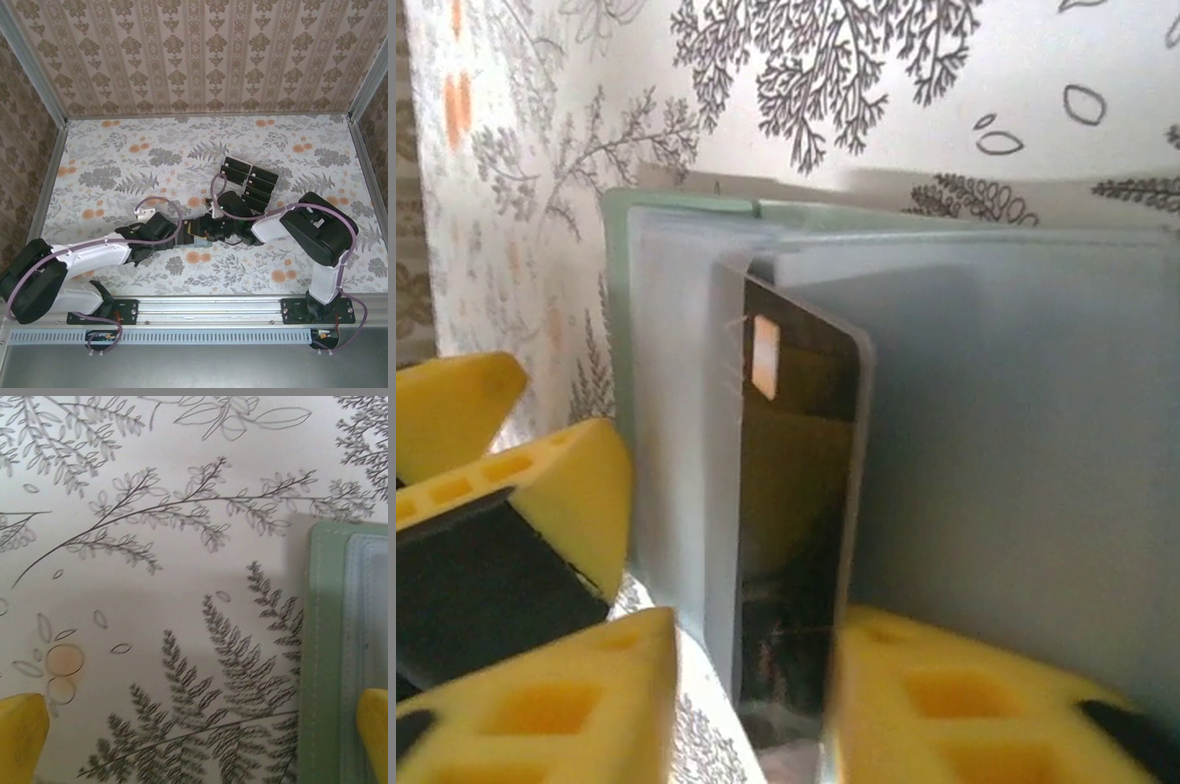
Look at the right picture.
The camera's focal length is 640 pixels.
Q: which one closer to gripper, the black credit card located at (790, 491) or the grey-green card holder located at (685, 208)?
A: black credit card
